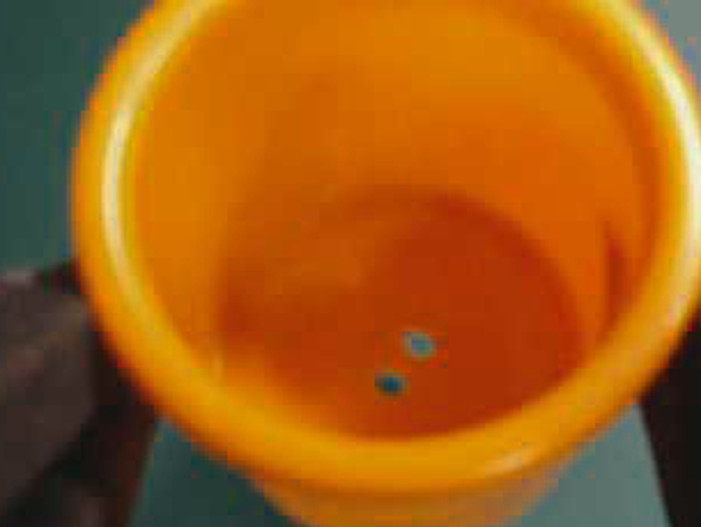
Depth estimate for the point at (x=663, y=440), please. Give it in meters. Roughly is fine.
0.14 m

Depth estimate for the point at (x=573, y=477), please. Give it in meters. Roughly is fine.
0.18 m

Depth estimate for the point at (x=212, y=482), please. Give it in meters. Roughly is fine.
0.18 m

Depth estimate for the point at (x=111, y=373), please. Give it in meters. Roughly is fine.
0.14 m

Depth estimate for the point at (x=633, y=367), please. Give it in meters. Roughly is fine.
0.11 m

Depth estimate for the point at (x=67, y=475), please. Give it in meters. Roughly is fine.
0.14 m

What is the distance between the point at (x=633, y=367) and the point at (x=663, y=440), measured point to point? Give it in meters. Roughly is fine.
0.03 m

